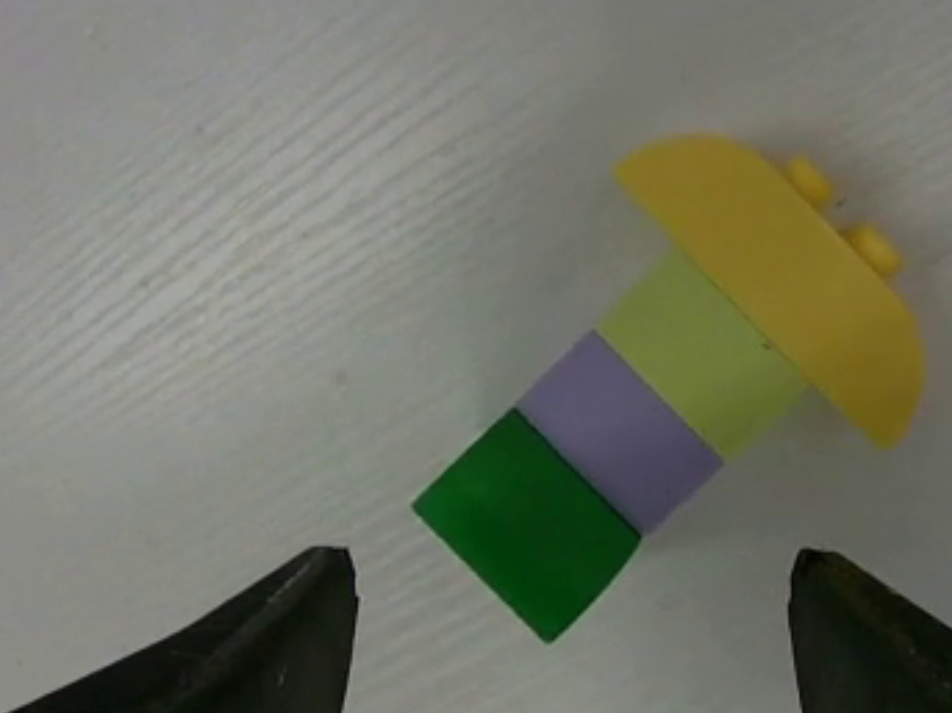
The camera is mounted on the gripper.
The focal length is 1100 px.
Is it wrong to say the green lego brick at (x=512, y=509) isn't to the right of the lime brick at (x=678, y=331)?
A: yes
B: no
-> B
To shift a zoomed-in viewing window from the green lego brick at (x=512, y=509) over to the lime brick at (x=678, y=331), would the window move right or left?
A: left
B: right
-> B
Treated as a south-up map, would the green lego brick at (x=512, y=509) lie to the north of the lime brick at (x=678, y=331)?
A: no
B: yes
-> B
